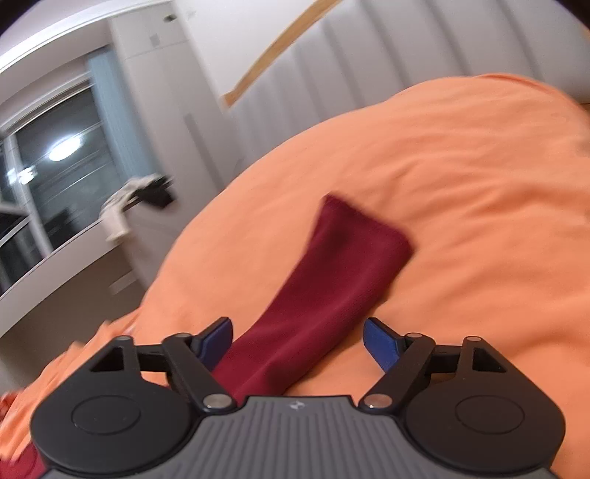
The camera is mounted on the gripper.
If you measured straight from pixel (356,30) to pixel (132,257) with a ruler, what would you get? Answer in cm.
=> 160.9 centimeters
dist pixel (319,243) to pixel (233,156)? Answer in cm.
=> 178.3 centimeters
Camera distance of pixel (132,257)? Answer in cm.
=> 144.9 centimeters
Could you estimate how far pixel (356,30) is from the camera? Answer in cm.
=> 53.0 centimeters
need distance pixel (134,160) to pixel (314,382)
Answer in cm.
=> 225.7 centimeters
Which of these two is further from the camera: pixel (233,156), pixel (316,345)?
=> pixel (233,156)
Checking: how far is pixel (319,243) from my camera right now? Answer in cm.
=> 17.5 centimeters
